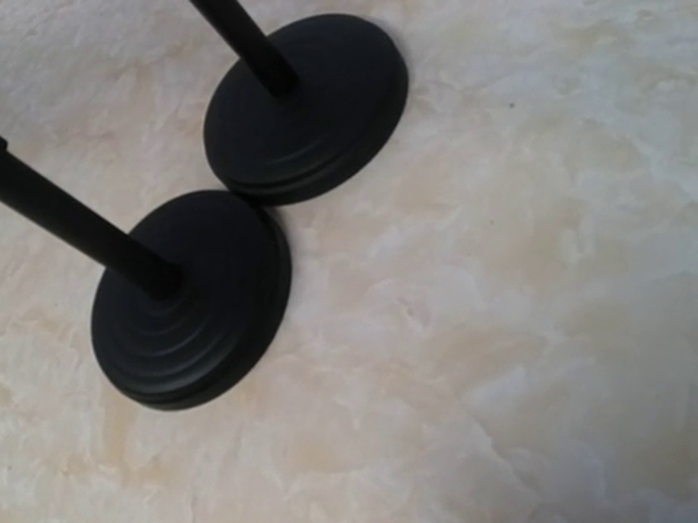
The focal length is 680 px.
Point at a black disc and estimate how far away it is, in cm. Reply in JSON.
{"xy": [281, 151], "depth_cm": 31.4}
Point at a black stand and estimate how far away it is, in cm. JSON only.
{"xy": [192, 291], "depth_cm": 30.8}
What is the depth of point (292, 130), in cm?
31.5
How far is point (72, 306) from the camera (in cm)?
38.1
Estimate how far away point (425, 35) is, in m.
0.319
